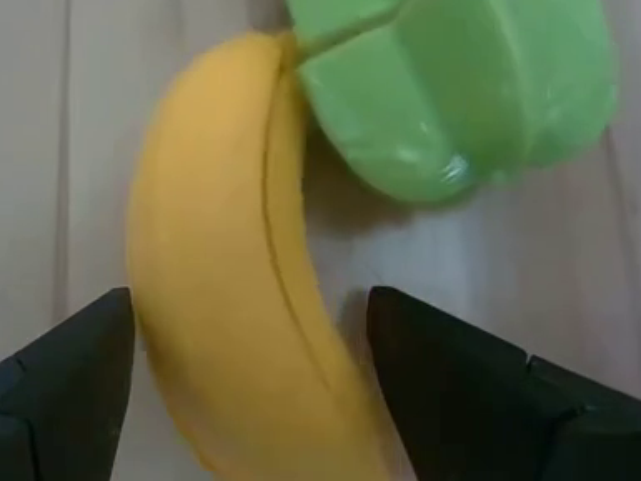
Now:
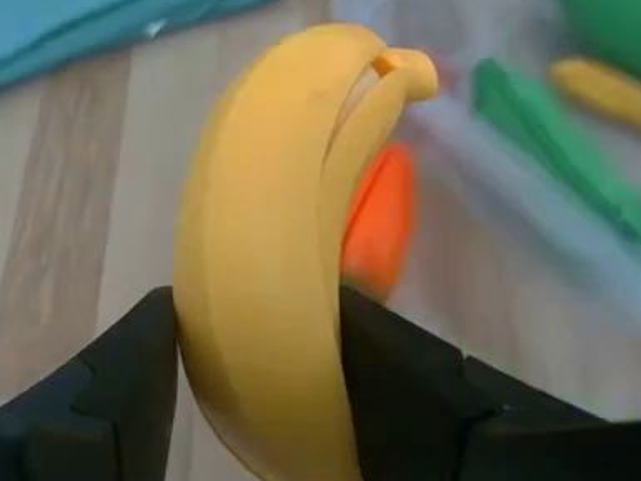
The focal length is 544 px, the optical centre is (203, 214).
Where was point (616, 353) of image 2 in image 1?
out of view
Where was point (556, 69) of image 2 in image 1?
out of view
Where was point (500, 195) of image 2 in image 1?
out of view
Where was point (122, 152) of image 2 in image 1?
out of view
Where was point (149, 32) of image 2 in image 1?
out of view
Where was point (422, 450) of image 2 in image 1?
on the gripper
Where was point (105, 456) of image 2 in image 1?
on the gripper
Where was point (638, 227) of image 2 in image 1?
out of view
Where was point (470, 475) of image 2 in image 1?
on the gripper
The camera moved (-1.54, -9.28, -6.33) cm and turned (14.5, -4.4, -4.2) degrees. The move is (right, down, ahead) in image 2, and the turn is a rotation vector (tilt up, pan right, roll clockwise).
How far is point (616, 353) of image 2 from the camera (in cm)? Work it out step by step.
Same point in image 1: out of view, so can't triangulate
Depth ≈ 19.5 cm
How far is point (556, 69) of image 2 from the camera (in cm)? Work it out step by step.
Same point in image 1: out of view, so can't triangulate
Depth ≈ 23.3 cm
